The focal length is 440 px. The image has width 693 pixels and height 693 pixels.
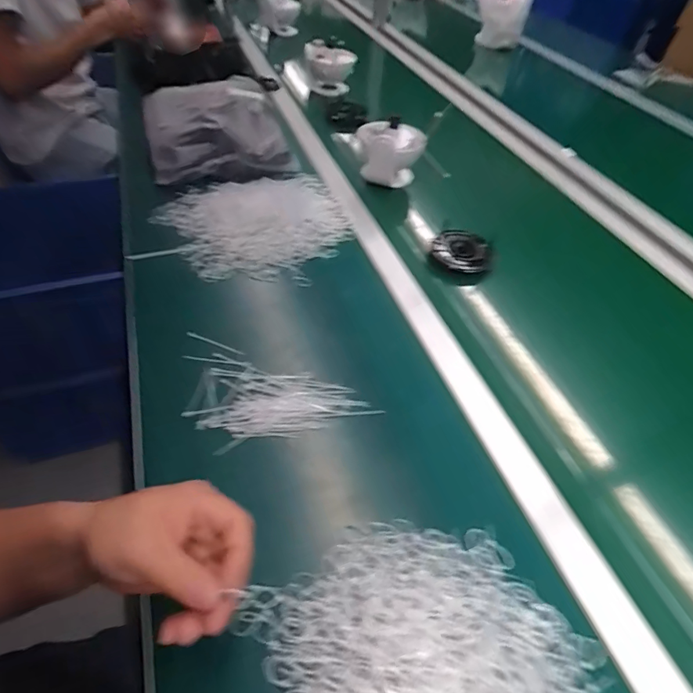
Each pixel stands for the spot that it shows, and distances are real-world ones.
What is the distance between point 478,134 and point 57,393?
1025 millimetres

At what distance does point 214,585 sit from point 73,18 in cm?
117.4

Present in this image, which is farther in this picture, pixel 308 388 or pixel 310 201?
pixel 310 201

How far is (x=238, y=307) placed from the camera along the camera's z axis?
61.2cm

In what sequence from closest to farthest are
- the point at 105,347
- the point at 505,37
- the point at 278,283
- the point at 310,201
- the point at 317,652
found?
the point at 317,652
the point at 278,283
the point at 310,201
the point at 105,347
the point at 505,37

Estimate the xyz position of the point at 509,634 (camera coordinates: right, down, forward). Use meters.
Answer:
(0.128, 0.227, 0.345)

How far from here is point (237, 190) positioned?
76.0 cm

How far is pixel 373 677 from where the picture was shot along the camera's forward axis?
0.315 meters

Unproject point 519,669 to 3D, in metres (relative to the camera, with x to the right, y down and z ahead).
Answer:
(0.130, 0.243, 0.330)

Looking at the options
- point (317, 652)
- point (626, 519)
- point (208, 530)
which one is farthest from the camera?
point (626, 519)

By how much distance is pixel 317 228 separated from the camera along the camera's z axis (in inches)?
27.75

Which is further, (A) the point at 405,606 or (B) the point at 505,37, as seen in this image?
(B) the point at 505,37

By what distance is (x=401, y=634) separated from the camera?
32.8 centimetres

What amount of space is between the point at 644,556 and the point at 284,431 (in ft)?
1.214

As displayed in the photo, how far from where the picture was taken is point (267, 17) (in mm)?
1742

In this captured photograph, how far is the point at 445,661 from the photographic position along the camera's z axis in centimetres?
31.8

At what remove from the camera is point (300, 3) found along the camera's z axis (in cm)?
142.5

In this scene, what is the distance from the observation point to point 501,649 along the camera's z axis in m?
0.336

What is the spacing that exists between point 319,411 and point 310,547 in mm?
143

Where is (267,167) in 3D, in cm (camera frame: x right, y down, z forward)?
(-14.3, -32.5, 79.5)

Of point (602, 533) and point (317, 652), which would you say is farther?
point (602, 533)

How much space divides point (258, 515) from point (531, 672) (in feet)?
0.831

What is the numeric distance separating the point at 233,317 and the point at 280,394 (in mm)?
172
